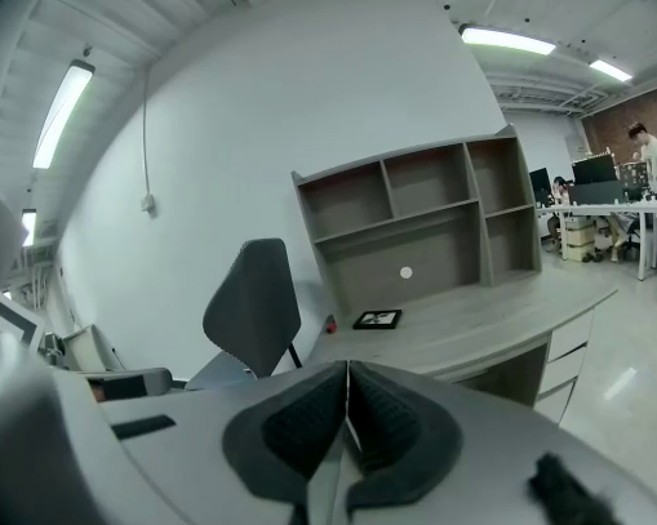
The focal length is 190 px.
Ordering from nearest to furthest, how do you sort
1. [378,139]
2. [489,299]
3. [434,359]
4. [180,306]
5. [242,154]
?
[434,359]
[489,299]
[378,139]
[242,154]
[180,306]

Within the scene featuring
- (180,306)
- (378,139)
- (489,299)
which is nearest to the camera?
(489,299)

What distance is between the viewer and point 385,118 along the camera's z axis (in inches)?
27.02

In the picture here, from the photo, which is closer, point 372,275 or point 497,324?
point 497,324

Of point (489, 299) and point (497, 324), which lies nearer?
point (497, 324)

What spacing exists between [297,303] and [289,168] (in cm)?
60.2

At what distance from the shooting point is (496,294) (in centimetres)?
53.4

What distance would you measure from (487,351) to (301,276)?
2.374 ft

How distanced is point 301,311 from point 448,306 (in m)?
0.62

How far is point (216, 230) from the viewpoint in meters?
0.91

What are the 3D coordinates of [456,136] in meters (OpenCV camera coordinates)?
(0.523, -0.540, 0.637)

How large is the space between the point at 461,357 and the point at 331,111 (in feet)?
3.25

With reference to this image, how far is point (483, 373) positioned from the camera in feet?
2.06

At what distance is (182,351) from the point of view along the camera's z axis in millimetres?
1082

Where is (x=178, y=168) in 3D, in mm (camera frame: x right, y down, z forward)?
(-858, -532, 921)

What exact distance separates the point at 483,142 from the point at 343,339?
90.0cm

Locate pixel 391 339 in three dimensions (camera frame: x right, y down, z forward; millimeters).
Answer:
(183, 229, 530)

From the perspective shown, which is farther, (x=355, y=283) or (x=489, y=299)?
(x=355, y=283)

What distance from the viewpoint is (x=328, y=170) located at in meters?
0.65

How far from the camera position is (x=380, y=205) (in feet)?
2.46

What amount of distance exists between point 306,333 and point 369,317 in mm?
352

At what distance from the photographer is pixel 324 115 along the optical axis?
28.85 inches

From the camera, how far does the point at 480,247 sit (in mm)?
614
